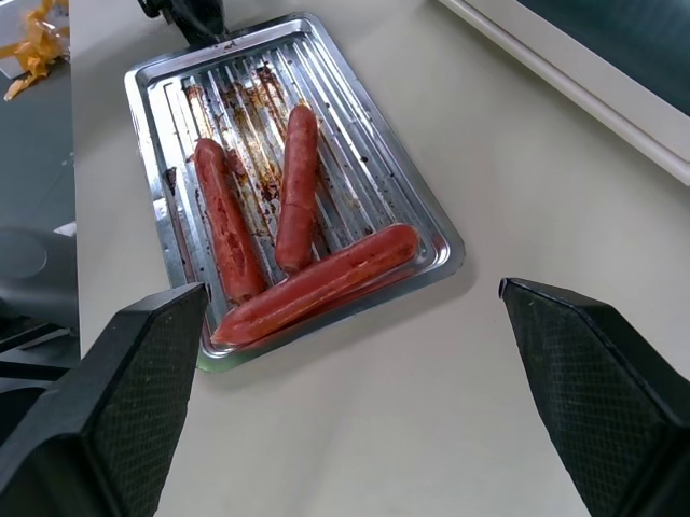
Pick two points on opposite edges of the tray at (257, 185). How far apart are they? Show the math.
True size ~ 14.8 cm
Edges: (158, 228), (389, 130)
Apparent size = sqrt((389 - 158)**2 + (228 - 130)**2) = 251 px
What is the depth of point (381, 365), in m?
0.198
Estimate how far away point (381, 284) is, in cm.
20.6
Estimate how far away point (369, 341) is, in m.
0.205
